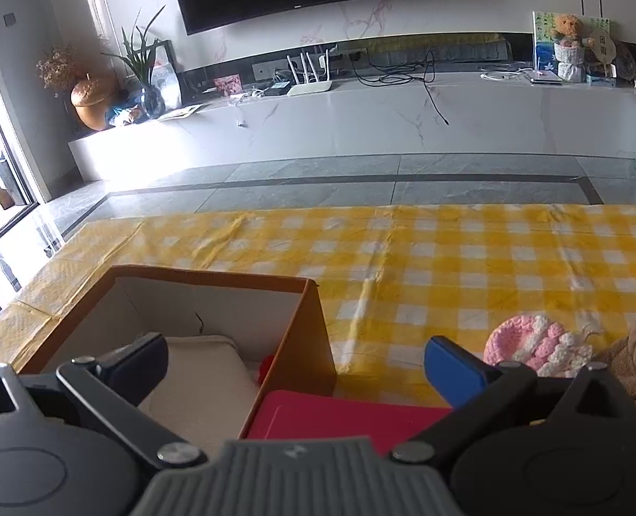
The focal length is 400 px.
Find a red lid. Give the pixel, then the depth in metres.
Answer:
[341, 417], 0.188 metres

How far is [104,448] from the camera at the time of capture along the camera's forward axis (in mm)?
51

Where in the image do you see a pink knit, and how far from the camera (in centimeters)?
(536,345), 28.7 centimeters

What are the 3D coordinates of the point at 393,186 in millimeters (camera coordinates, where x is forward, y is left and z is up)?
(1425, -276, 257)

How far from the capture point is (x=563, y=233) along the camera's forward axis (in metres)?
0.434

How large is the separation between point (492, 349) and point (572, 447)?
0.885 feet

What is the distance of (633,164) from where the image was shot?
1.262m

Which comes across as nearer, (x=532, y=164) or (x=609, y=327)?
(x=609, y=327)

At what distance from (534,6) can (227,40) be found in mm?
1462

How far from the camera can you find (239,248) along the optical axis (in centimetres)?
53.7

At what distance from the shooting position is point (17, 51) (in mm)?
1704

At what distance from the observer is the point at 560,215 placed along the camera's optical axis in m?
0.460

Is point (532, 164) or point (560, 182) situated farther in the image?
point (532, 164)

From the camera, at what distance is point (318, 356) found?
292 mm

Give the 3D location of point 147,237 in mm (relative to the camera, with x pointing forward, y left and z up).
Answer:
(613, 279, 32)

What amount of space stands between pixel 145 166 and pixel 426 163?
1.480 metres

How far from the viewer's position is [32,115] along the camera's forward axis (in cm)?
191.3

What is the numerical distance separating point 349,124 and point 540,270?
1353 millimetres

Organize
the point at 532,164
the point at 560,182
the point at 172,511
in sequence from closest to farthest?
1. the point at 172,511
2. the point at 560,182
3. the point at 532,164
